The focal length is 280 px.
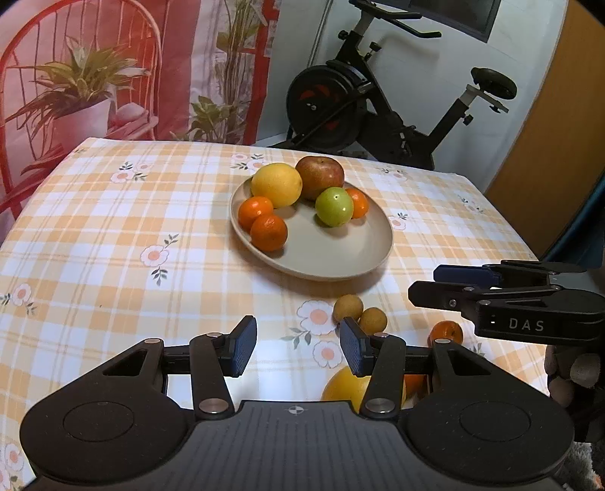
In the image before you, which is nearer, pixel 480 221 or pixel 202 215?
pixel 202 215

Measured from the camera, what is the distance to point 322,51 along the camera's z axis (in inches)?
53.89

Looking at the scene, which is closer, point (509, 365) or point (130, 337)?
point (130, 337)

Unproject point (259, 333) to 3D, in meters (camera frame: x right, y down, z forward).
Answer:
(-0.032, 0.067, 0.239)

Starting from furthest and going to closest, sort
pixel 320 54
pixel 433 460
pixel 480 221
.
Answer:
pixel 320 54
pixel 480 221
pixel 433 460

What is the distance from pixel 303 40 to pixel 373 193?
4.559 ft

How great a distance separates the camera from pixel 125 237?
10.92 inches

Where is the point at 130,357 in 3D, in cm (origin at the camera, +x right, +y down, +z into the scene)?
(-5.7, 3.5, 8.0)

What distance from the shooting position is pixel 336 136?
1361 millimetres

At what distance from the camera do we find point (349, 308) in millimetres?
251

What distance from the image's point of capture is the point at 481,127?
42.76 inches

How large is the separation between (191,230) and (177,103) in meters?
0.551

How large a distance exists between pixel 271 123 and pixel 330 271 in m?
1.488

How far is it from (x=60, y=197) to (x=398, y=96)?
1545 millimetres

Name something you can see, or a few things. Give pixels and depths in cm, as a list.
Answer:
- checked tablecloth (114, 245): 26.7 cm

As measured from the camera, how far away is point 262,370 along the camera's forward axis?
0.216 metres

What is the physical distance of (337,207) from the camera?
0.322m

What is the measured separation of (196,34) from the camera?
21.00 inches
